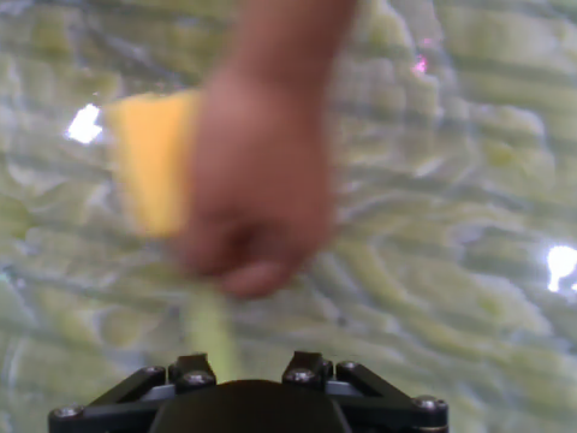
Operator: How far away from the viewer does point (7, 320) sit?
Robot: 386 mm.
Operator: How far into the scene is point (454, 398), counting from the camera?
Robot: 347 mm.
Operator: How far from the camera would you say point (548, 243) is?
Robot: 339 mm.
